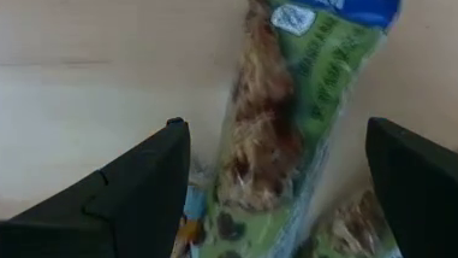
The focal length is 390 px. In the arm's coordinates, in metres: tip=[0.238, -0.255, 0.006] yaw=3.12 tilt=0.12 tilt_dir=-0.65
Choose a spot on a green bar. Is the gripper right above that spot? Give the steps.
Green bar: at (289, 99)
Going straight down, the gripper lands at: (287, 138)
Offset right in the image ≈ 0.000 m
Offset up in the image ≈ 0.016 m
Image right, in the arm's axes = (cos(yaw), sin(yaw)) = (cos(3.12), sin(3.12)) = (-1.000, 0.022)
Image up, in the arm's axes = (-sin(yaw), cos(yaw)) = (-0.022, -1.000)
Move = offset right × image right + offset up × image up = 0.000 × (-1.000, 0.022) + 0.016 × (-0.022, -1.000) = (0.000, -0.016) m
New position = tip + move = (0.238, -0.255) + (0.000, -0.016) = (0.238, -0.271) m
Length of the move = √(0.000² + (-0.016)²) = 0.016 m
Lined up (within 0.02 m)? 0.016 < 0.02, so yes
